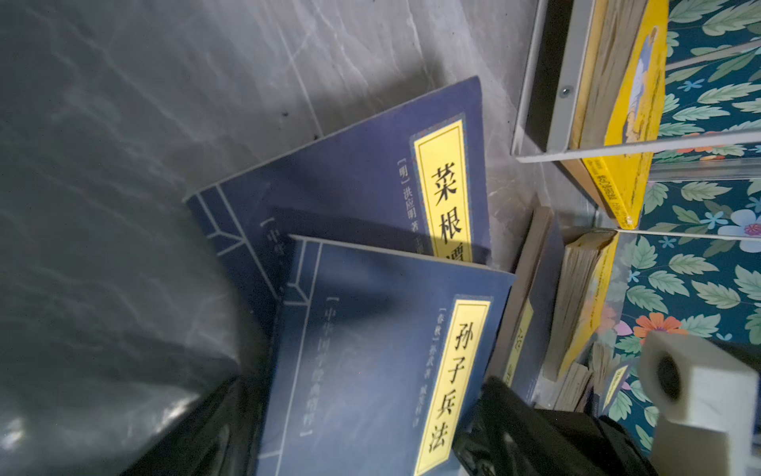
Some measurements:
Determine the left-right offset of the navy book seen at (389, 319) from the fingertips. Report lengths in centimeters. Roughly 1.1 cm right for the navy book seen at (389, 319).
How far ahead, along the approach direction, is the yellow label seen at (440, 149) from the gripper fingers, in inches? 2.6 in forward.
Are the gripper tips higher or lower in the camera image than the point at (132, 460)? The gripper tips are higher in the camera image.
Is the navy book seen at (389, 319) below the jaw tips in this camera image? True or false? False.
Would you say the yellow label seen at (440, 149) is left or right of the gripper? I'm going with right.
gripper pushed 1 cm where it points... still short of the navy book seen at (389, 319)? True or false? True.
